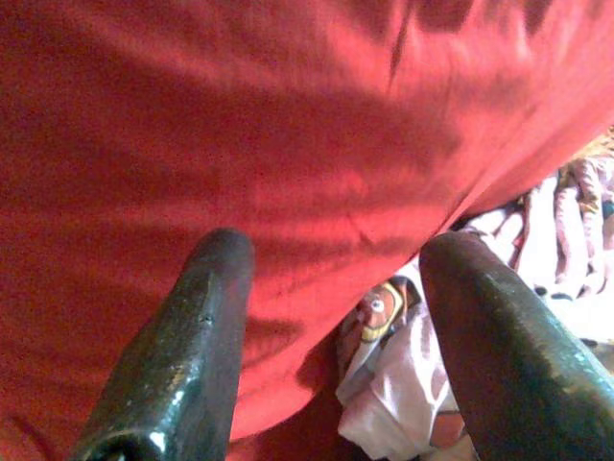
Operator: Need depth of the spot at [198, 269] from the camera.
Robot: It's about 8.1 centimetres away.
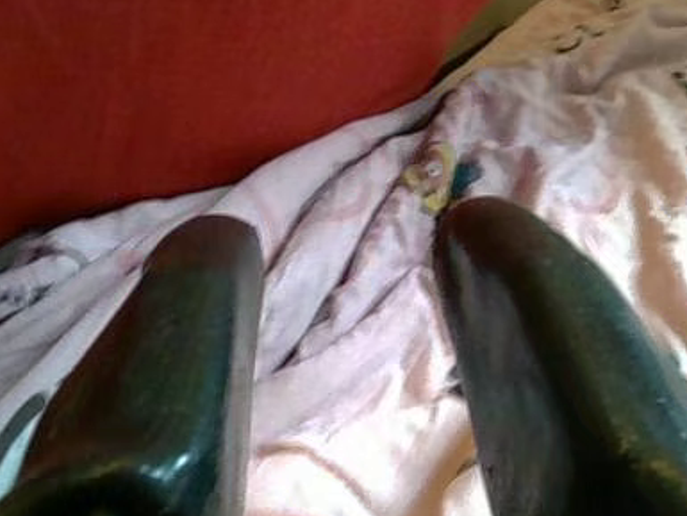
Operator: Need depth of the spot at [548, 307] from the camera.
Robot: It's about 6.9 centimetres away.
